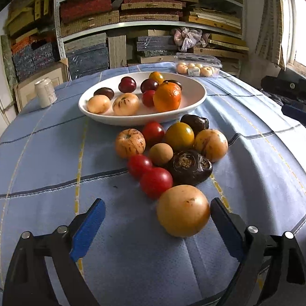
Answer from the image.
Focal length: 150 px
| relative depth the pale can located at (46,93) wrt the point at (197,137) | 149mm. |
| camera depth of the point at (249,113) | 266mm. |
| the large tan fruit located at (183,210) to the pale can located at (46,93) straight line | 470mm. |
